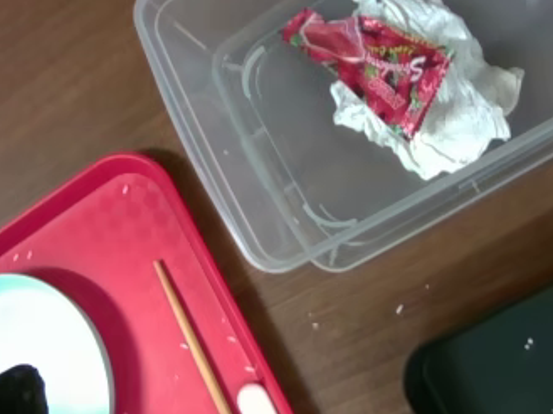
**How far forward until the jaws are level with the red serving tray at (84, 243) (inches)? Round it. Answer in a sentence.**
In the gripper's forward direction, the gap from the tips to the red serving tray at (84, 243) measures 12 in.

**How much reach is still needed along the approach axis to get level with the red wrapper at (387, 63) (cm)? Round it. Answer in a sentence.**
Projected onto the approach axis, the distance from the fingertips to the red wrapper at (387, 63) comes to 26 cm.

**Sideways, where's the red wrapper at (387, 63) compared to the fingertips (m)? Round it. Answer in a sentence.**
Compared with the fingertips, the red wrapper at (387, 63) sits off to the side by 0.05 m right.

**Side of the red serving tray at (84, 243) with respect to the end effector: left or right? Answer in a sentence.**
Measured against the claw, the red serving tray at (84, 243) lies left.

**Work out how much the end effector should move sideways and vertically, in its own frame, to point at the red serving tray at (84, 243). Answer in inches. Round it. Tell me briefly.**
Shift 7 in left and 5 in down.

